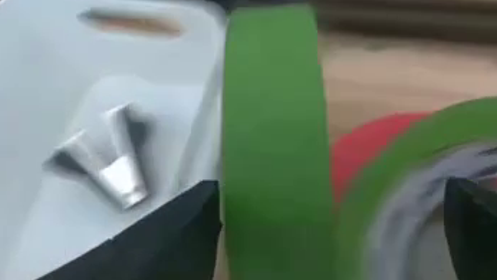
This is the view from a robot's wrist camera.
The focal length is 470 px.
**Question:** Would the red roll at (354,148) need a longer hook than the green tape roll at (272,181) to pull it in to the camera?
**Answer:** yes

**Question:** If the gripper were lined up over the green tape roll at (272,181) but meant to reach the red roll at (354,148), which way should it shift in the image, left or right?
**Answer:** right

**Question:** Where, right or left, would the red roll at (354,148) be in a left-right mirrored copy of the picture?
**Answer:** left

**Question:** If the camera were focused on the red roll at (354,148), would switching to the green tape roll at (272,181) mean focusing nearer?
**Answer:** yes

